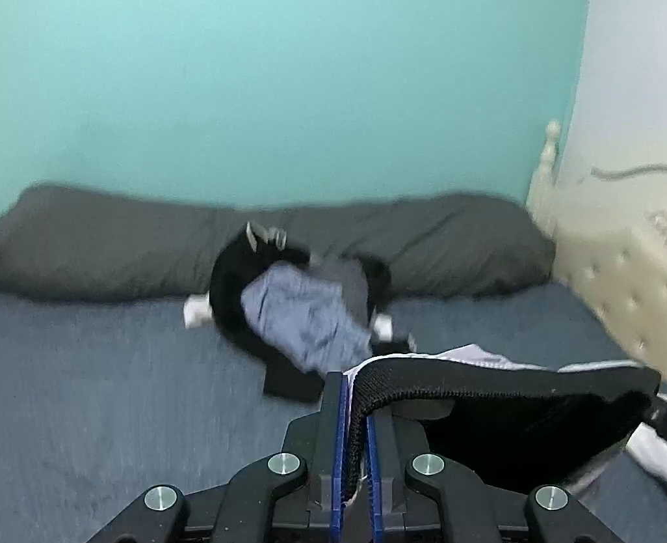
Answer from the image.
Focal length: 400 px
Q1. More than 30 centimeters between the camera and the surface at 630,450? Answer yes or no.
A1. yes

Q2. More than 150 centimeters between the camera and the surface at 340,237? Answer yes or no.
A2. no

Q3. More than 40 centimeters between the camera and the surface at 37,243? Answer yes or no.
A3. yes

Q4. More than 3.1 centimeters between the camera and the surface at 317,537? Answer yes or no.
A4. yes

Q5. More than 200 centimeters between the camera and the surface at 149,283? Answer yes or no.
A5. no

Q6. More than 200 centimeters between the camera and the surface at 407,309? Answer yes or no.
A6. no

